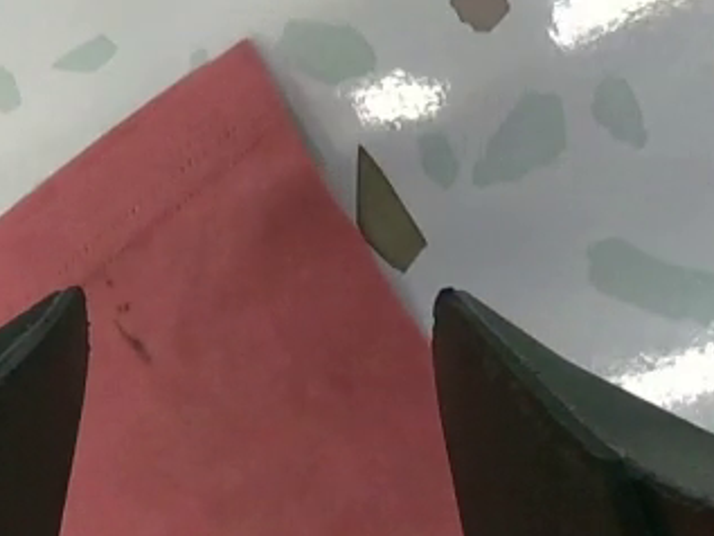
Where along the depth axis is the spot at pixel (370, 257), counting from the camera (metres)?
Around 0.187m.
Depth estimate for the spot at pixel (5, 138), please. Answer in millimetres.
Around 191mm.
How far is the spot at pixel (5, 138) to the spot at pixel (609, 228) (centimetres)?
Around 13.1cm.
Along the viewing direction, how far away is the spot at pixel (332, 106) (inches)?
Around 7.1in.
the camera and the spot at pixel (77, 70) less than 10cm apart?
No.
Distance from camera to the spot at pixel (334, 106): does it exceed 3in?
Yes.
